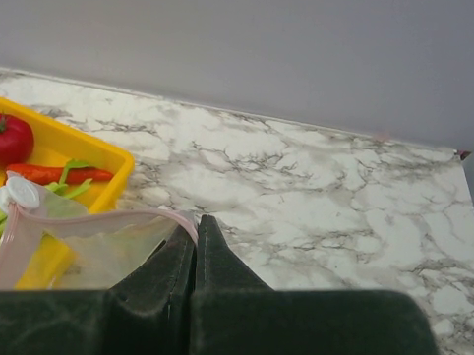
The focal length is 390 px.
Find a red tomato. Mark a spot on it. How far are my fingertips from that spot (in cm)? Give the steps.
Where the fingertips would meet: pixel (200, 225), depth ≈ 14.9 cm
Red tomato: pixel (2, 138), depth ≈ 51.9 cm
Ahead = object depth - fingertip depth = 51.9 - 14.9 = 37.0 cm
Right of the fingertips ≈ -28.3 cm
Down from the fingertips ≈ -6.8 cm
Distance = √(ahead² + right² + down²) = √(37.0² + (-28.3)² + (-6.8)²) = 47.1 cm
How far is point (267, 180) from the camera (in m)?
0.60
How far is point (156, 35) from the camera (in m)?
0.59
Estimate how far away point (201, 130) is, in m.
0.65
